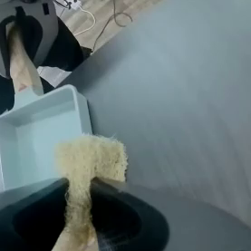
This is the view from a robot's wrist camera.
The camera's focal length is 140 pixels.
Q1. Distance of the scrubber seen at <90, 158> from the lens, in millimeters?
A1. 110 mm

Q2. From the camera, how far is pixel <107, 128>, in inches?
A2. 6.3 in

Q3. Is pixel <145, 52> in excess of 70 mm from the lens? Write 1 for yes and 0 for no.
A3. 1

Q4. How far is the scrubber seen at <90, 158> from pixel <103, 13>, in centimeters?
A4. 127.8 cm

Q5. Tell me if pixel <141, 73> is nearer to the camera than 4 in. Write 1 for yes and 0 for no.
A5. 0

